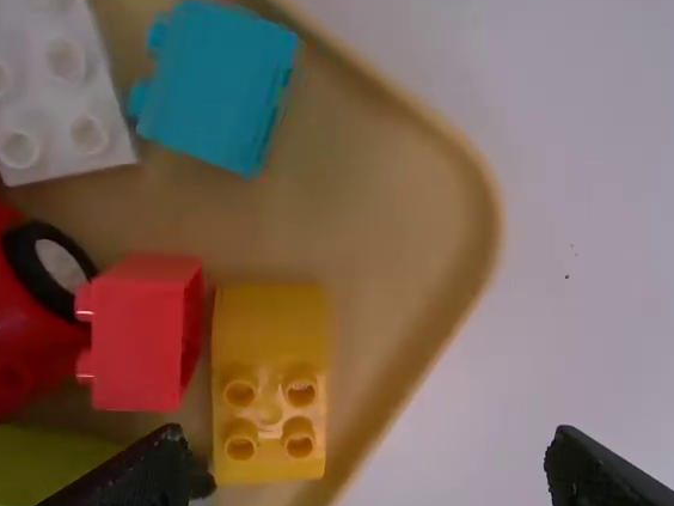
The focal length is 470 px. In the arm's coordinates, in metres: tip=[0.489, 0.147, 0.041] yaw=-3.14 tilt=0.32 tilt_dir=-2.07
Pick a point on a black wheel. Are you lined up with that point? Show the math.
Black wheel: at (50, 266)
Spot straight below the gripper: (338, 358)
Offset right in the picture: about -0.071 m
Offset up in the picture: about 0.036 m
Picture right, in the arm's axes = (cos(yaw), sin(yaw)) = (cos(-3.14), sin(-3.14)) = (-1.000, -0.002)
Picture up, in the arm's axes = (-sin(yaw), cos(yaw)) = (0.002, -1.000)
Move = offset right * picture right + offset up * picture up = -0.071 * (-1.000, -0.002) + 0.036 * (0.002, -1.000) = (0.071, -0.036) m
Target = tip + move = (0.489, 0.147) + (0.071, -0.036) = (0.560, 0.111) m
Length of the move = sqrt(0.071^2 + (-0.036)^2) = 0.080 m
Lined up (within 0.02 m)? 0.080 >= 0.02, so no
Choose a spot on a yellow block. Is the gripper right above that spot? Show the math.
Yellow block: at (268, 327)
Spot straight below the gripper: (338, 358)
Offset right in the picture: about -0.021 m
Offset up in the picture: about 0.016 m
Picture right, in the arm's axes = (cos(yaw), sin(yaw)) = (cos(-3.14), sin(-3.14)) = (-1.000, -0.002)
Picture up, in the arm's axes = (-sin(yaw), cos(yaw)) = (0.002, -1.000)
Move = offset right * picture right + offset up * picture up = -0.021 * (-1.000, -0.002) + 0.016 * (0.002, -1.000) = (0.021, -0.016) m
Target = tip + move = (0.489, 0.147) + (0.021, -0.016) = (0.510, 0.131) m
Length of the move = sqrt(0.021^2 + (-0.016)^2) = 0.026 m
Lined up (within 0.02 m)? 0.026 >= 0.02, so no
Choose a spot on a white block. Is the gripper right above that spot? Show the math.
White block: at (46, 99)
Spot straight below the gripper: (338, 358)
Offset right in the picture: about -0.072 m
Offset up in the picture: about 0.075 m
Picture right, in the arm's axes = (cos(yaw), sin(yaw)) = (cos(-3.14), sin(-3.14)) = (-1.000, -0.002)
Picture up, in the arm's axes = (-sin(yaw), cos(yaw)) = (0.002, -1.000)
Move = offset right * picture right + offset up * picture up = -0.072 * (-1.000, -0.002) + 0.075 * (0.002, -1.000) = (0.072, -0.075) m
Target = tip + move = (0.489, 0.147) + (0.072, -0.075) = (0.561, 0.072) m
Length of the move = sqrt(0.072^2 + (-0.075)^2) = 0.104 m
Lined up (within 0.02 m)? 0.104 >= 0.02, so no
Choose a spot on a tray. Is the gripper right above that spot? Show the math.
Tray: at (374, 206)
Spot straight below the gripper: (338, 358)
Offset right in the picture: about 0.011 m
Offset up in the picture: about 0.049 m
Picture right, in the arm's axes = (cos(yaw), sin(yaw)) = (cos(-3.14), sin(-3.14)) = (-1.000, -0.002)
Picture up, in the arm's axes = (-sin(yaw), cos(yaw)) = (0.002, -1.000)
Move = offset right * picture right + offset up * picture up = 0.011 * (-1.000, -0.002) + 0.049 * (0.002, -1.000) = (-0.011, -0.049) m
Target = tip + move = (0.489, 0.147) + (-0.011, -0.049) = (0.478, 0.098) m
Length of the move = sqrt((-0.011)^2 + (-0.049)^2) = 0.050 m
Lined up (within 0.02 m)? 0.050 >= 0.02, so no
